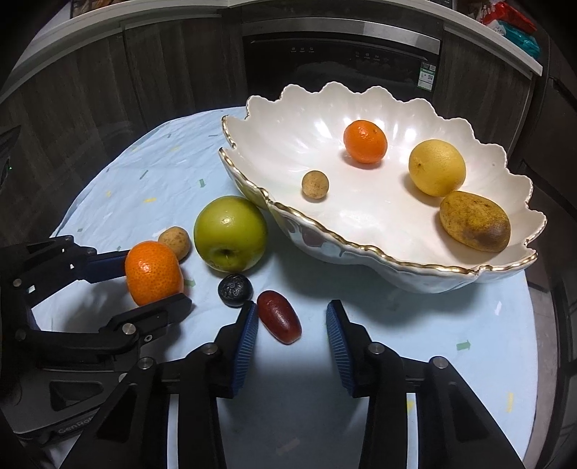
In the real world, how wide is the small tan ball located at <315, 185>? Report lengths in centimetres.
About 2.1 cm, judging by the image.

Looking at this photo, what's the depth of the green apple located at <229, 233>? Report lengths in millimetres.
It's 119 mm away.

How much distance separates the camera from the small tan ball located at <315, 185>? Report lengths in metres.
Close to 0.165 m.

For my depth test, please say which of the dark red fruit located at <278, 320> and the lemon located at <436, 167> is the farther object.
The lemon is farther.

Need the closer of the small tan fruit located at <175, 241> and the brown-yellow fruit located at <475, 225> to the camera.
It's the brown-yellow fruit.

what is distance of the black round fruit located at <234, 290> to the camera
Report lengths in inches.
Its depth is about 5.1 in.

